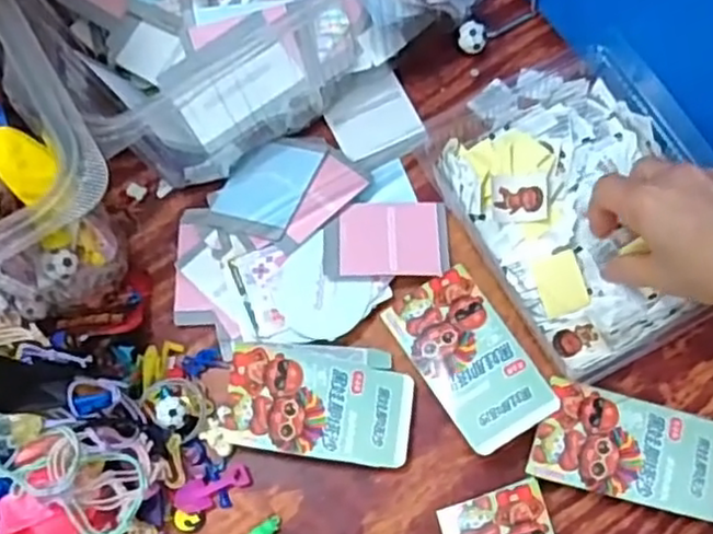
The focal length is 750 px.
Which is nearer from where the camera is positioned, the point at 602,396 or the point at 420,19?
the point at 602,396

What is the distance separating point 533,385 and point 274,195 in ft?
0.78

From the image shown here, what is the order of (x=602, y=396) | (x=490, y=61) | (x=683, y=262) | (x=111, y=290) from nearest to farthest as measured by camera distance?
1. (x=683, y=262)
2. (x=602, y=396)
3. (x=111, y=290)
4. (x=490, y=61)

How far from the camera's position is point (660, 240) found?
1.389ft

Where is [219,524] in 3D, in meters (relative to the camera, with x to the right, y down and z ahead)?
(-0.090, 0.169, 0.485)

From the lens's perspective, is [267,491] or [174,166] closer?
[267,491]

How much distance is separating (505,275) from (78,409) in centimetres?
28.4

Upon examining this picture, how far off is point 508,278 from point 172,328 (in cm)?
24.0

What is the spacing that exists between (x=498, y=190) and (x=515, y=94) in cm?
11.8

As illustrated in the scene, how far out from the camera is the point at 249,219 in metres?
0.56

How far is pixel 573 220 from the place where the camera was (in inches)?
19.67

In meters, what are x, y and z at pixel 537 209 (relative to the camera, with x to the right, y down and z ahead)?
(0.121, -0.037, 0.501)

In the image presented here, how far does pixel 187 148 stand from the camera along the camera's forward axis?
564 mm

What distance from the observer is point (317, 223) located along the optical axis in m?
0.55

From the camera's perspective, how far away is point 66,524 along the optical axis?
1.502 ft

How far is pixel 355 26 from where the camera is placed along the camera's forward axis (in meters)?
0.57

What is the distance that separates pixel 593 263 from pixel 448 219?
0.366ft

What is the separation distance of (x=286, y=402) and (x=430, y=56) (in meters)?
0.30

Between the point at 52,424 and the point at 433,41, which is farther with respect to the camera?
the point at 433,41

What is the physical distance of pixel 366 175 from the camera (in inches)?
22.87

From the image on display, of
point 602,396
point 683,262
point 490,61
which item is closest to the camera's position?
point 683,262

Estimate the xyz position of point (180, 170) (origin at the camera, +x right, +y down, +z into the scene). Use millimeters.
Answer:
(-125, -67, 569)

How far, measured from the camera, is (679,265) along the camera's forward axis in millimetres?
415
